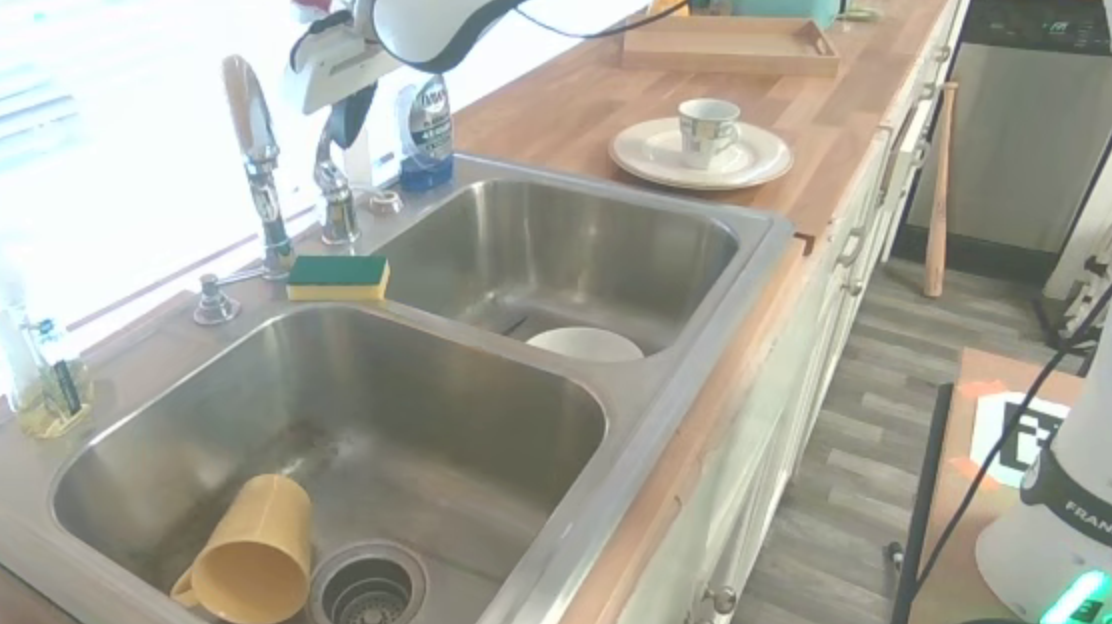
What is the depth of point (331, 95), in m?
0.783
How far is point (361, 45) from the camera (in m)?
0.765
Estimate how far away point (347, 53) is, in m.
0.755
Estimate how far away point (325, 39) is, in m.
0.736
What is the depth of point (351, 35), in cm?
75.2
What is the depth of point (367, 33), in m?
0.745
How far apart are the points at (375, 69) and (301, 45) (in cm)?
11.4
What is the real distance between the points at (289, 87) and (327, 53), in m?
0.054
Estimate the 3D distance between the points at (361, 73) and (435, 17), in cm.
21.6
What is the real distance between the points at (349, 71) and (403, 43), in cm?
17.2
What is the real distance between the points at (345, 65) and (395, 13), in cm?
17.4
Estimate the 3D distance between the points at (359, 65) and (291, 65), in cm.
7.5
